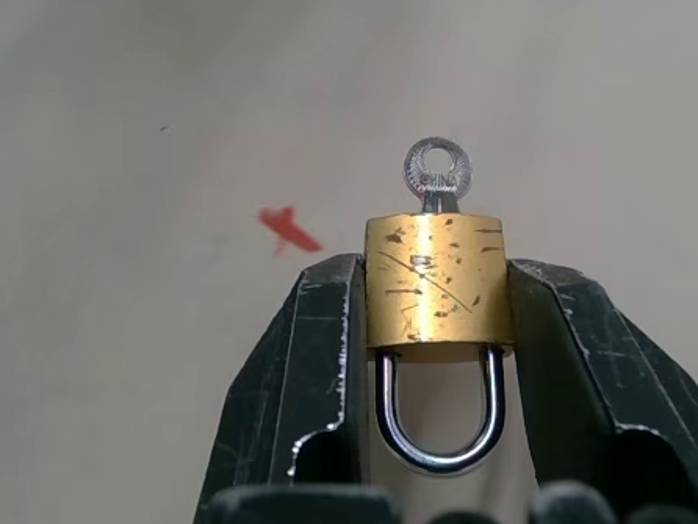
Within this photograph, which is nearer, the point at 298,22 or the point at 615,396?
the point at 615,396

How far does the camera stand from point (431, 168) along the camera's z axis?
117 millimetres

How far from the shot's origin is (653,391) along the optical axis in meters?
0.064

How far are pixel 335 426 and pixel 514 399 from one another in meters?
0.055

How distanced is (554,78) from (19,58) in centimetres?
13.5

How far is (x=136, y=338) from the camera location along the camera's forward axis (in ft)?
0.402

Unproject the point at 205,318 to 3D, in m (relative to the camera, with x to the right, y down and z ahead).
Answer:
(-0.028, 0.011, 0.124)

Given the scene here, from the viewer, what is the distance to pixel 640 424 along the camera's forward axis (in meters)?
0.061

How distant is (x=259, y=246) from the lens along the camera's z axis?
0.435ft

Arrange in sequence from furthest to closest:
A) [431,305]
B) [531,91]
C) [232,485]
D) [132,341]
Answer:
[531,91] → [132,341] → [431,305] → [232,485]

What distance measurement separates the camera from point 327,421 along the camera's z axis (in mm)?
63

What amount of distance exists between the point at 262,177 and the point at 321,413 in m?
0.087

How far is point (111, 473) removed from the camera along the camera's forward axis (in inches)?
4.32

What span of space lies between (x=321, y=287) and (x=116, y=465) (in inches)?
2.19

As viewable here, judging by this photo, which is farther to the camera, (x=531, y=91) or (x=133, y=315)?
(x=531, y=91)

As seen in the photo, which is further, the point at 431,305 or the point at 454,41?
the point at 454,41

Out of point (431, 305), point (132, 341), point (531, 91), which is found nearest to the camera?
point (431, 305)

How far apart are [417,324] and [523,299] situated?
0.64 inches

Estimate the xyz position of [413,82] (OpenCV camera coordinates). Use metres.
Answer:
(0.017, -0.046, 0.155)

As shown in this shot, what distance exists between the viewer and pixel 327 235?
13.3cm

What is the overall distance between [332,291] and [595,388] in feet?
0.113

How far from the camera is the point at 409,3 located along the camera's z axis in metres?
0.169

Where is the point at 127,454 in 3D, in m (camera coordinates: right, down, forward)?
(-0.038, 0.034, 0.111)
